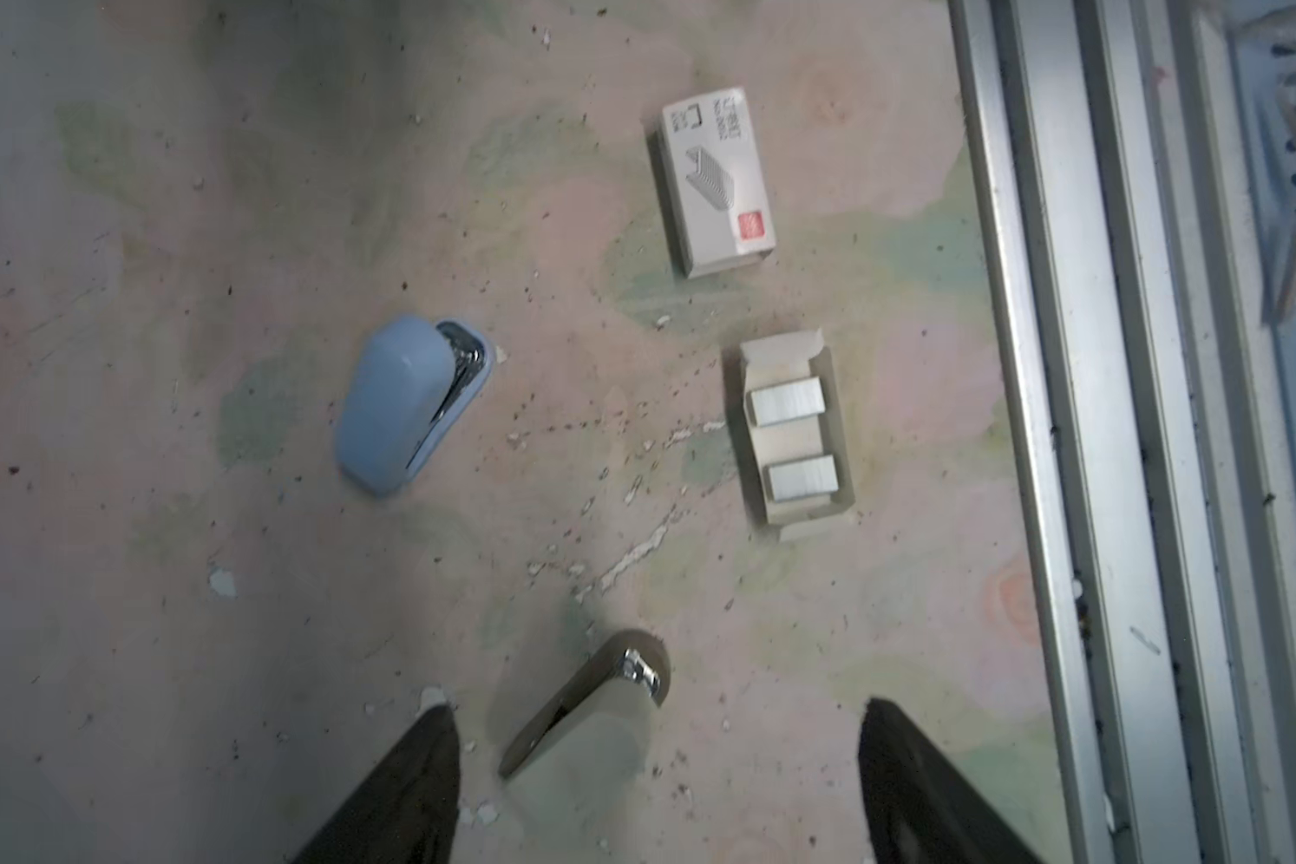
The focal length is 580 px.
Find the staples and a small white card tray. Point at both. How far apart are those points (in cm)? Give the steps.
Staples: pixel (786, 398), depth ≈ 21.1 cm
Small white card tray: pixel (828, 445), depth ≈ 21.3 cm
Gap in the image plane ≈ 2.3 cm
Depth gap = 21.3 - 21.1 = 0.2 cm
Straight-line distance = sqrt(gap in the image plane^2 + depth gap^2) = sqrt(2.3^2 + 0.2^2) = 2.3 cm
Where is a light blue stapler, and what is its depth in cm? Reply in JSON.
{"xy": [408, 402], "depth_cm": 18.5}
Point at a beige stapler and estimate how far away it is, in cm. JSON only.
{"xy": [586, 700], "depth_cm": 19.7}
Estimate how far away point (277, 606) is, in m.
0.227
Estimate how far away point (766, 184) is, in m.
0.219
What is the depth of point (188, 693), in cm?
22.8
